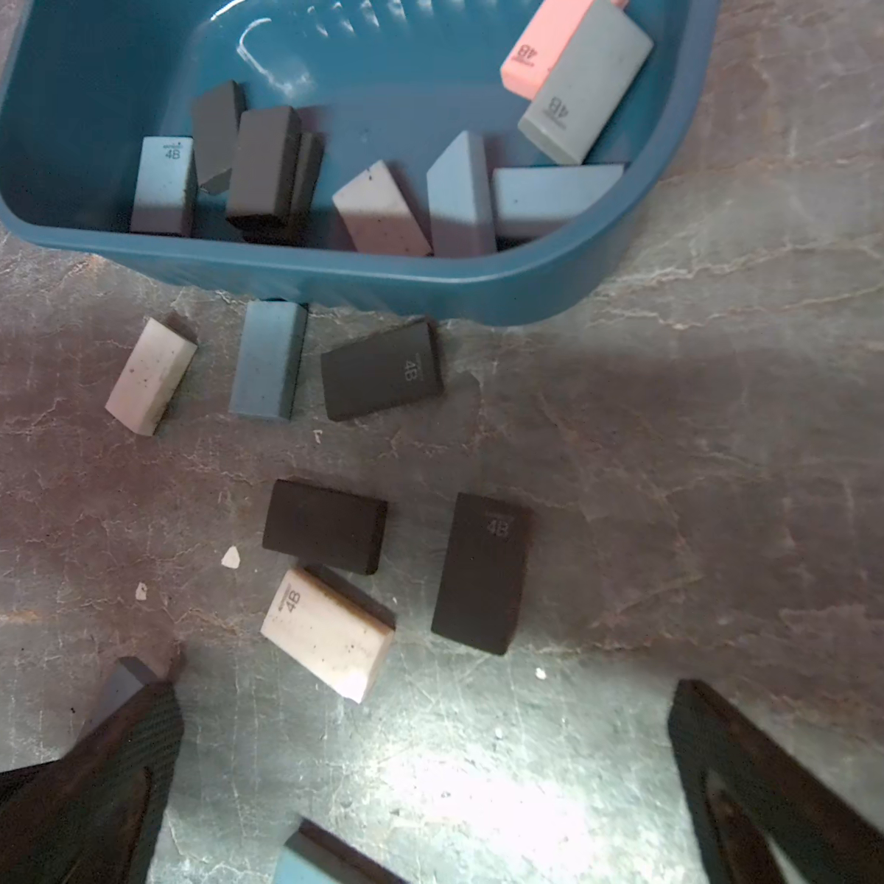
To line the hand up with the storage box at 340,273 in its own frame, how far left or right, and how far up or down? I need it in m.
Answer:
To center the storage box at 340,273 on the tool axis, the gripper moves 0.023 m to the left and 0.065 m up.
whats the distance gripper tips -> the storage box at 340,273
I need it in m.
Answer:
It measures 0.097 m.
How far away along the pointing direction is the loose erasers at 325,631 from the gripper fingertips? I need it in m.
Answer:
Approx. 0.064 m.
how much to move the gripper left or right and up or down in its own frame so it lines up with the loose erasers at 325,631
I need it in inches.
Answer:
Move 1.4 in to the left and 1.9 in down.
